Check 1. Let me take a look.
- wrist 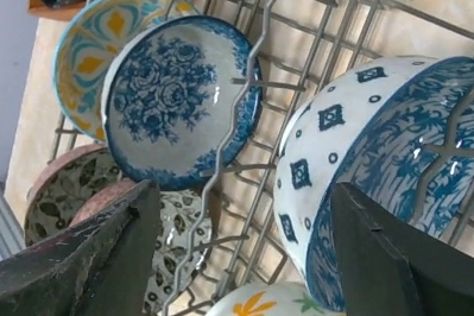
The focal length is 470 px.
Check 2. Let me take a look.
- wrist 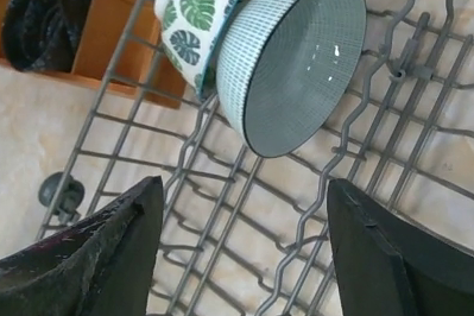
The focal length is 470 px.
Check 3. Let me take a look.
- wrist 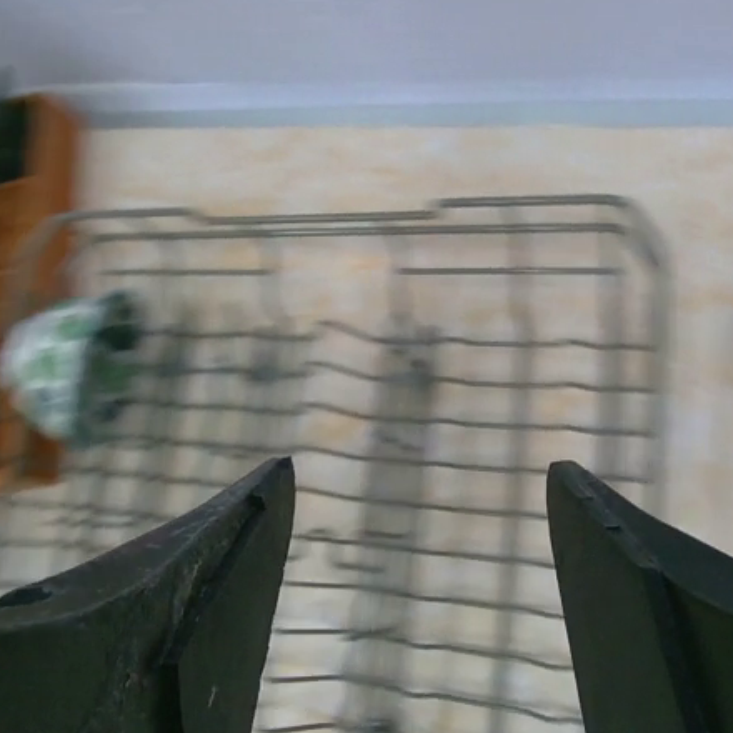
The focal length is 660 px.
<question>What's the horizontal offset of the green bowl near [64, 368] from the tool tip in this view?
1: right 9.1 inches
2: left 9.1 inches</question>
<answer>2</answer>
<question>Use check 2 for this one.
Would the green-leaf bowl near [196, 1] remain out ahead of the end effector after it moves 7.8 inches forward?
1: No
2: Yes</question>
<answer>1</answer>
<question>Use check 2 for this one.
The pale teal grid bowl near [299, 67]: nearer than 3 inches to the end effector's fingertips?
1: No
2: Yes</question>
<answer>1</answer>
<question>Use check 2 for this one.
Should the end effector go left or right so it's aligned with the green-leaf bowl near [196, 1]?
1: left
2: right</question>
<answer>1</answer>
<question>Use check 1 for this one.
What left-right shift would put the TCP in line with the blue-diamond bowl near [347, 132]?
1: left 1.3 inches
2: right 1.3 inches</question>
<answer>2</answer>
